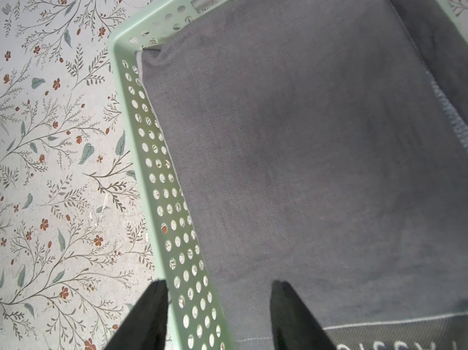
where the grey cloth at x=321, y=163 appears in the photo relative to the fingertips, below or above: Above
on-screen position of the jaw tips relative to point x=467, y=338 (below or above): Above
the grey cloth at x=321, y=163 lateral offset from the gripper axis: Right 71 mm
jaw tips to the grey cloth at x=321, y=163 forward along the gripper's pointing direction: 101 mm
